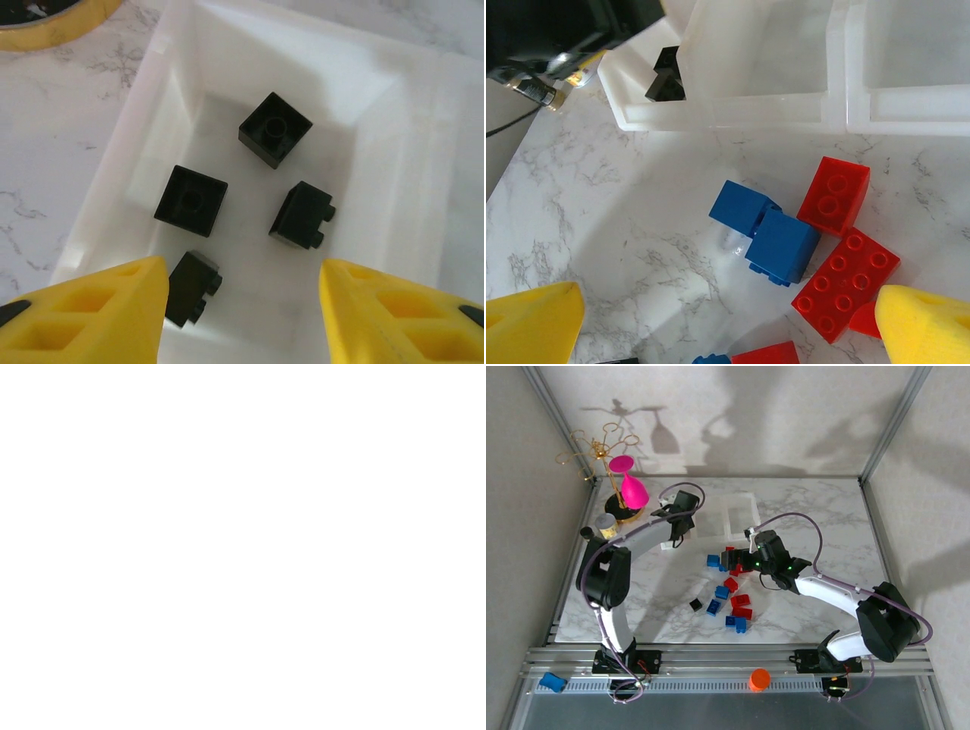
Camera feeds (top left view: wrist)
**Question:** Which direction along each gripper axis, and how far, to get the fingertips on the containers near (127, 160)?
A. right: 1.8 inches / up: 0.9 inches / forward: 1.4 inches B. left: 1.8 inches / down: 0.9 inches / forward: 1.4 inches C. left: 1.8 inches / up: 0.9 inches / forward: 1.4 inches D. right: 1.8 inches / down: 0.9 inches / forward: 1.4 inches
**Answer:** C.

